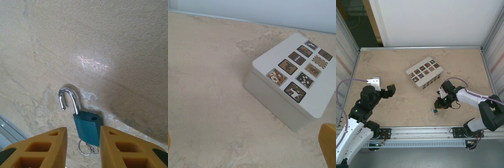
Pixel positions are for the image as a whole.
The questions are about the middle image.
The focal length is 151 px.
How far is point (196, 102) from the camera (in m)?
0.331
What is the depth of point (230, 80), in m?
0.395
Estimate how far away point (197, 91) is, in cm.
34.9
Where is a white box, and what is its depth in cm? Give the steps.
Pixel: (293, 101)
Edge pixels: (259, 56), (328, 103)
Size in pixels = sqrt((328 - 259)**2 + (103 - 56)**2) = 83 px
Actual size ~ 17.8 cm
Distance = focal length * actual size / size in pixels = 151 * 17.8 / 83 = 32.4 cm
